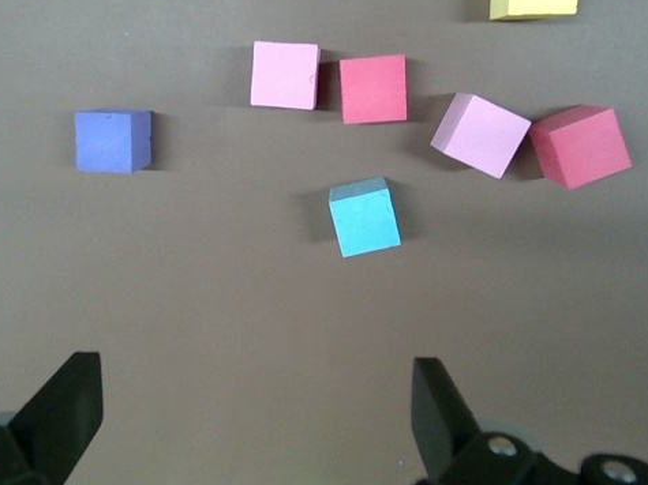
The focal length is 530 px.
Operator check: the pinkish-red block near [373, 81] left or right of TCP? right
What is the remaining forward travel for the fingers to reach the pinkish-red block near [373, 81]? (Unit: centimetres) 34.2 cm
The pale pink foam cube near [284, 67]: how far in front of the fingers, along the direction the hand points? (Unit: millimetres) 343 mm
